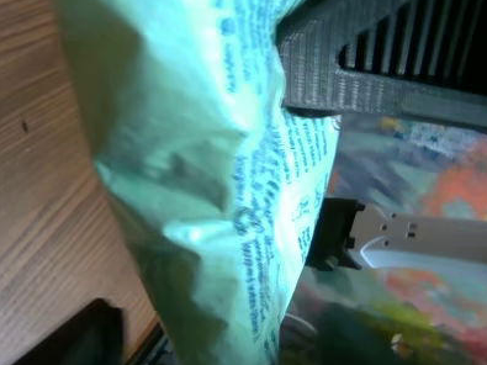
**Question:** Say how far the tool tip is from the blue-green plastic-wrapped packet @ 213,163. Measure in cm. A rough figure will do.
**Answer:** It's 5 cm.

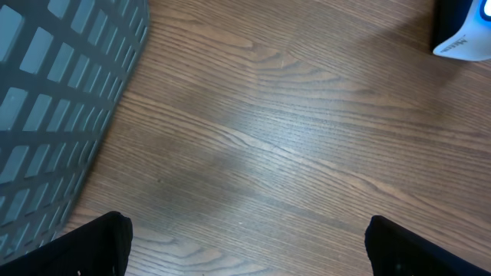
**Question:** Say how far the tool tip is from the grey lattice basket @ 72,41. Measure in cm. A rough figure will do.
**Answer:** It's 17 cm.

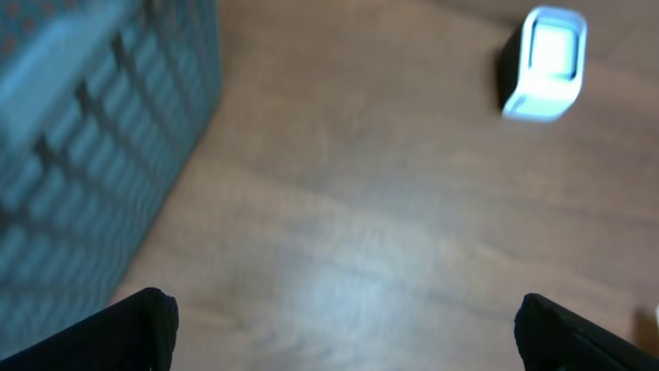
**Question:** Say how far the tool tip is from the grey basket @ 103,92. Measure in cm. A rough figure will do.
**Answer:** It's 21 cm.

